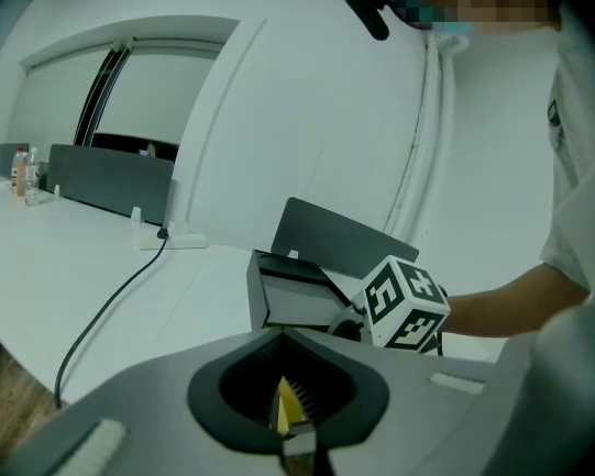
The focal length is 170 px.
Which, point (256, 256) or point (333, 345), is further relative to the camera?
point (256, 256)

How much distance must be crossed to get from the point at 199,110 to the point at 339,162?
63.5 centimetres

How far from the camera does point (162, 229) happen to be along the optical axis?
0.379m

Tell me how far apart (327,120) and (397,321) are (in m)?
0.811

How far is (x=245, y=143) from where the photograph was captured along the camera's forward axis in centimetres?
60.7

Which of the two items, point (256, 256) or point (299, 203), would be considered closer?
point (256, 256)

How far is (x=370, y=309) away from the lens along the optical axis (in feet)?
0.578

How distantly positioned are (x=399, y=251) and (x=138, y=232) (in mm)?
1121

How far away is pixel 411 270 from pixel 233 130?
2.414ft

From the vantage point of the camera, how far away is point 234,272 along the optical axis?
442 mm

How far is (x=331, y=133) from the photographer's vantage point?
688 mm

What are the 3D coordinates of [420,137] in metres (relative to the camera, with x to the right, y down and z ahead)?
(0.696, -0.559, 0.750)

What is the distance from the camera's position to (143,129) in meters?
0.570

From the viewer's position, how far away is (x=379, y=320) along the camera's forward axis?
0.154 m

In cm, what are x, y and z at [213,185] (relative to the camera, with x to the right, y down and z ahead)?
(-33.8, -22.1, 61.4)

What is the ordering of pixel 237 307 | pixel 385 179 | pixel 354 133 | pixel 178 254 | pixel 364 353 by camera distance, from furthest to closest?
1. pixel 385 179
2. pixel 354 133
3. pixel 178 254
4. pixel 237 307
5. pixel 364 353

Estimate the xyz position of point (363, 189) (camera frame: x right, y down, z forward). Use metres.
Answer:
(0.332, -0.243, 0.800)

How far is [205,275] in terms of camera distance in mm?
367

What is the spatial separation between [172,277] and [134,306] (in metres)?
0.118

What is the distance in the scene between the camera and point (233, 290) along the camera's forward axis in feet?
1.172

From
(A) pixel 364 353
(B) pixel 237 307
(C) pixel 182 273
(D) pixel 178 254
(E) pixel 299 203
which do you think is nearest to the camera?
(A) pixel 364 353

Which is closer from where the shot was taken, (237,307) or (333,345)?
(333,345)

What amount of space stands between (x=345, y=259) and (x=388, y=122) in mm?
770
